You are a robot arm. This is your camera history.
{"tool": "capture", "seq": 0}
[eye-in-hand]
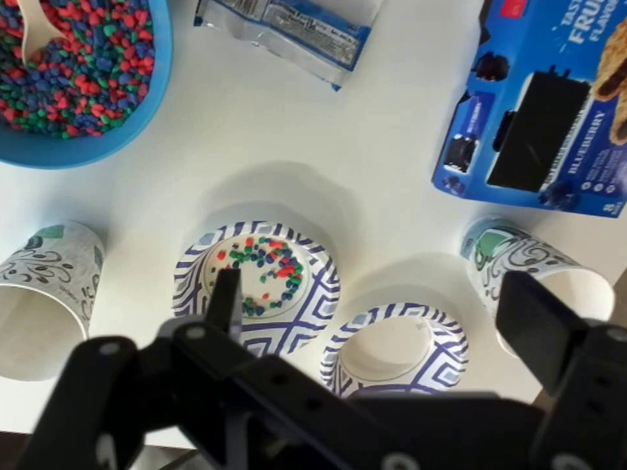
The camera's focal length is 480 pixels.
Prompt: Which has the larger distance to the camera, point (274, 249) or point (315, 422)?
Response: point (274, 249)

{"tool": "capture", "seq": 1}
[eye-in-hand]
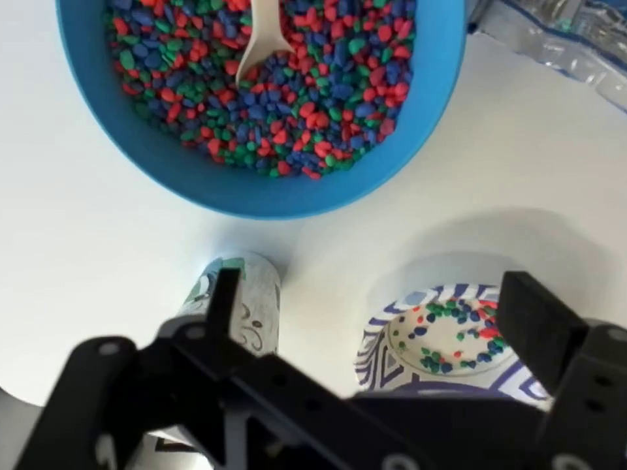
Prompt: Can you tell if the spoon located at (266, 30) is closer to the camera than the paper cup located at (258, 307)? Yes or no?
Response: yes

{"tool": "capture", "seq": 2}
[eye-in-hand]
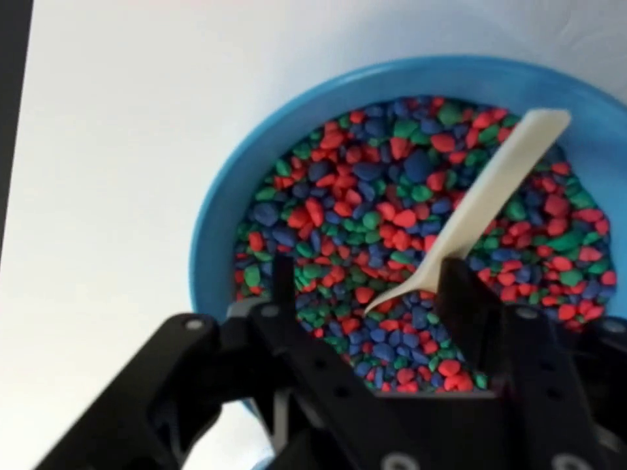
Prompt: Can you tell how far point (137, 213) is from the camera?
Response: 0.253 m

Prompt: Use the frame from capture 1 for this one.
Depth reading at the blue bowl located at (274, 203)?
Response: 0.259 m

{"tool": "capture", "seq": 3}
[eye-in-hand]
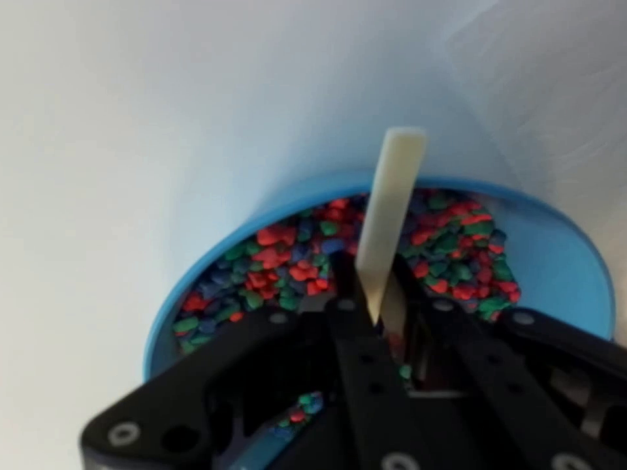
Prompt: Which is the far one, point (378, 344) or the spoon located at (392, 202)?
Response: the spoon located at (392, 202)

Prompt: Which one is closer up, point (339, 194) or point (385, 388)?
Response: point (385, 388)

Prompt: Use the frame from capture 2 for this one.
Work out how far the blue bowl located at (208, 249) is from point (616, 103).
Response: 0.137 m

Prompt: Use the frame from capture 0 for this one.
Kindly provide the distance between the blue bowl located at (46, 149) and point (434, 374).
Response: 0.426 m

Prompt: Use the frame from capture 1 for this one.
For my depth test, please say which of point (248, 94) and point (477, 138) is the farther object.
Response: point (477, 138)

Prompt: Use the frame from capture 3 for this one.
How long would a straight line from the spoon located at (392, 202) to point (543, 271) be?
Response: 0.090 m

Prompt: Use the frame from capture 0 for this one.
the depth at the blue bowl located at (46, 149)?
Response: 0.316 m

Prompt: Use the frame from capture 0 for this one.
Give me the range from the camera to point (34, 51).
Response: 0.310 m

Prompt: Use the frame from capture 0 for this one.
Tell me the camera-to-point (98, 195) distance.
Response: 0.391 m

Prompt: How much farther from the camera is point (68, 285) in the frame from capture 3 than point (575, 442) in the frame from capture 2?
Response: 0.145 m

